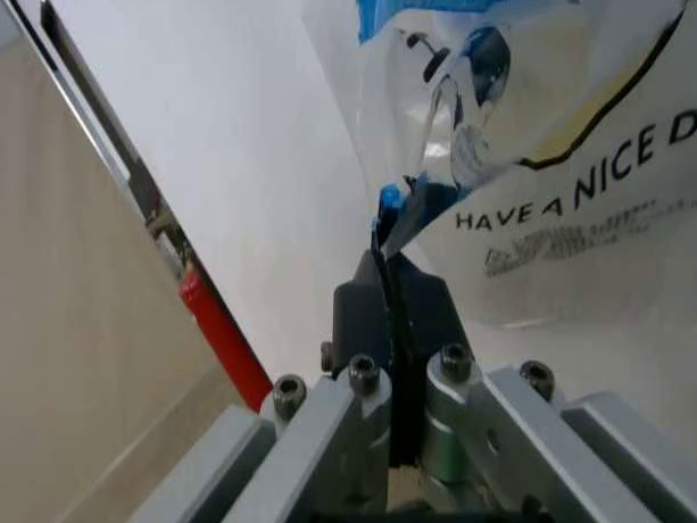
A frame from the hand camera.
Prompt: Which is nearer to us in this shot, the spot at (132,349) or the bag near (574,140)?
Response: bag near (574,140)

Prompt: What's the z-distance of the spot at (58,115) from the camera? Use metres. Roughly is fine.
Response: 1.67

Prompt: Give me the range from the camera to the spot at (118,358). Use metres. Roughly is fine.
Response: 1.71

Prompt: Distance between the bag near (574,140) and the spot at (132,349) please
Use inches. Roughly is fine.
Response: 76

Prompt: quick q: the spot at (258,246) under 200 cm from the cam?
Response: Yes

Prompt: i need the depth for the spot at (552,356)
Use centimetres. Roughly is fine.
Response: 41

